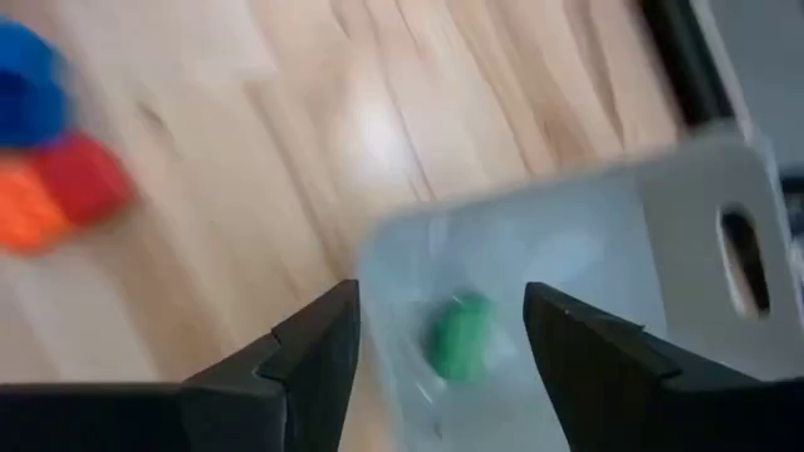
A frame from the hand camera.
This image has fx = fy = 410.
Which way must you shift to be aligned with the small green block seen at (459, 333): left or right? right
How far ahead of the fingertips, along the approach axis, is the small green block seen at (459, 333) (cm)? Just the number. 9.7
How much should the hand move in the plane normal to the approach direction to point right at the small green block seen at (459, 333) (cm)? right by 1.8; down by 7.9
